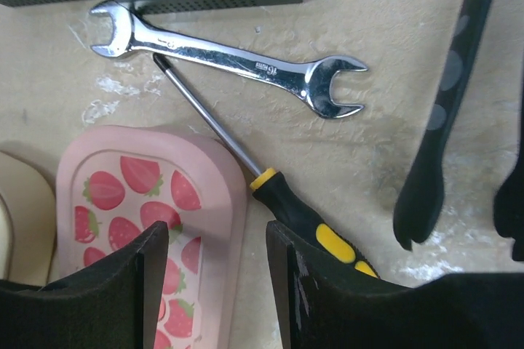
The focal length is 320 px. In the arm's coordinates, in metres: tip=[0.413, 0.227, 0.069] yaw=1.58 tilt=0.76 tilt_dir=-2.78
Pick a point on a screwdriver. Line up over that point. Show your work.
Screwdriver: at (272, 192)
Going straight down, the gripper lands at: (217, 233)
Error right in the image ≈ 0.021 m
Error up in the image ≈ 0.016 m
Image right, in the arm's axes = (cos(yaw), sin(yaw)) = (cos(1.58), sin(1.58)) = (-0.009, 1.000)
Image up, in the arm's axes = (-sin(yaw), cos(yaw)) = (-1.000, -0.009)
Move = error right · image right + error up · image up = 0.021 · (-0.009, 1.000) + 0.016 · (-1.000, -0.009) = (-0.016, 0.021) m
Target = tip + move = (0.413, 0.227) + (-0.016, 0.021) = (0.397, 0.248) m
Distance to move = √((-0.016)² + 0.021²) = 0.026 m
Lined up before moving (within 0.02 m)? 0.026 ≥ 0.02, so no
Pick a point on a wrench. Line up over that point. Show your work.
Wrench: at (304, 78)
Going straight down, the gripper lands at: (217, 233)
Error right in the image ≈ 0.036 m
Error up in the image ≈ 0.077 m
Image right, in the arm's axes = (cos(yaw), sin(yaw)) = (cos(1.58), sin(1.58)) = (-0.009, 1.000)
Image up, in the arm's axes = (-sin(yaw), cos(yaw)) = (-1.000, -0.009)
Move = error right · image right + error up · image up = 0.036 · (-0.009, 1.000) + 0.077 · (-1.000, -0.009) = (-0.077, 0.035) m
Target = tip + move = (0.413, 0.227) + (-0.077, 0.035) = (0.336, 0.262) m
Distance to move = √((-0.077)² + 0.035²) = 0.085 m
Lined up before moving (within 0.02 m)? 0.085 ≥ 0.02, so no
